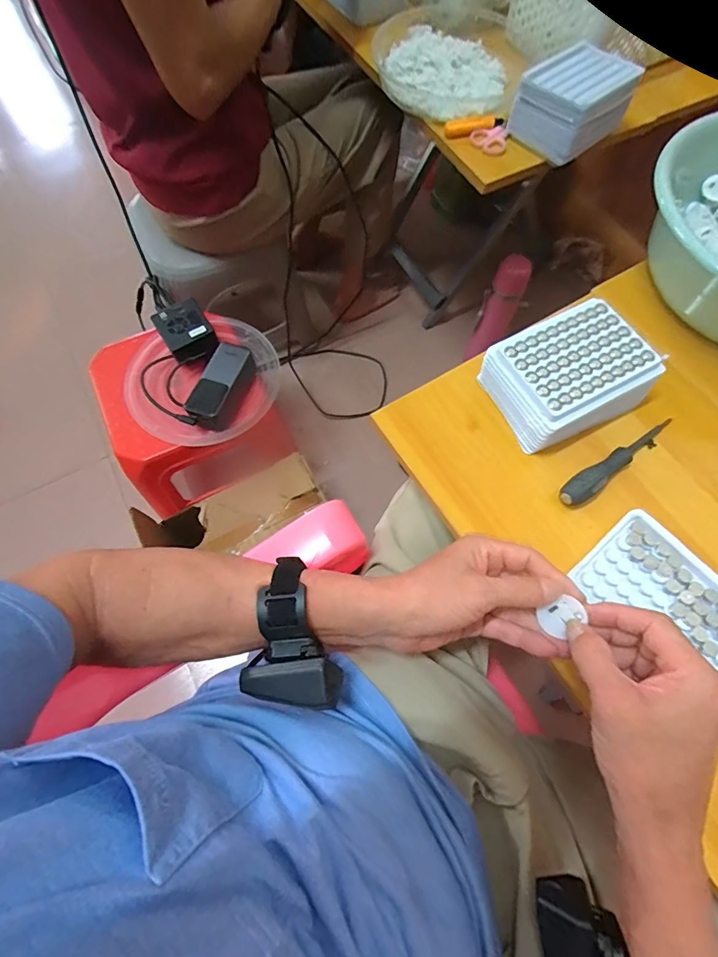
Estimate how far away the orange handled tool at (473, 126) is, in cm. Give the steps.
Edges: (443, 132), (504, 121)
Actual span across the line of sight ~ 8.1 cm
Apparent span = sqrt((504 - 443)**2 + (132 - 121)**2) = 62 px
Focal length ~ 440 px
Depth = focal length * actual span / apparent span = 440 * 8.1 / 62 = 57.5 cm
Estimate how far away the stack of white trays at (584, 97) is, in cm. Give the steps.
Edges: (601, 48), (546, 161)
Actual span across the line of sight ~ 15.4 cm
Apparent span = sqrt((601 - 546)**2 + (161 - 48)**2) = 126 px
Depth = focal length * actual span / apparent span = 440 * 15.4 / 126 = 53.8 cm
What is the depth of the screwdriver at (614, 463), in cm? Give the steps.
Edges: (559, 500), (671, 420)
Actual span across the line of sight ~ 12.5 cm
Apparent span = sqrt((671 - 559)**2 + (500 - 420)**2) = 138 px
Depth = focal length * actual span / apparent span = 440 * 12.5 / 138 = 39.9 cm
